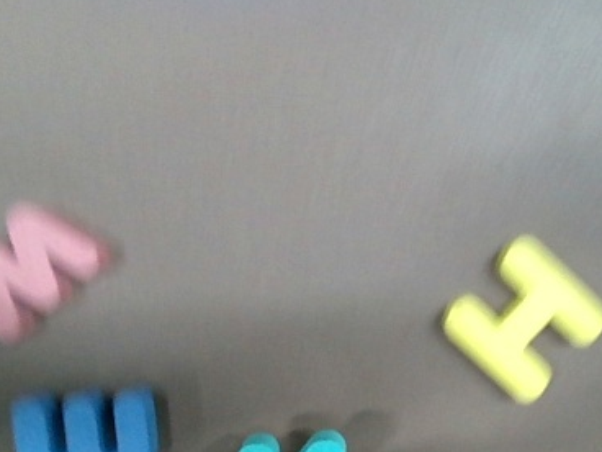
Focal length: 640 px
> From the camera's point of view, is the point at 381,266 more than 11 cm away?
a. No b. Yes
b.
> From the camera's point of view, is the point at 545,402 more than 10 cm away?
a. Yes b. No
a.
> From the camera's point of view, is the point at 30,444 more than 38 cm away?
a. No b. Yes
a.
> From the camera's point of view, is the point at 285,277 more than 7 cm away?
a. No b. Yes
b.
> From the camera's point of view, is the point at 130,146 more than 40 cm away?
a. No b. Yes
a.
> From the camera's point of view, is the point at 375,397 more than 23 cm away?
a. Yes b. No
b.
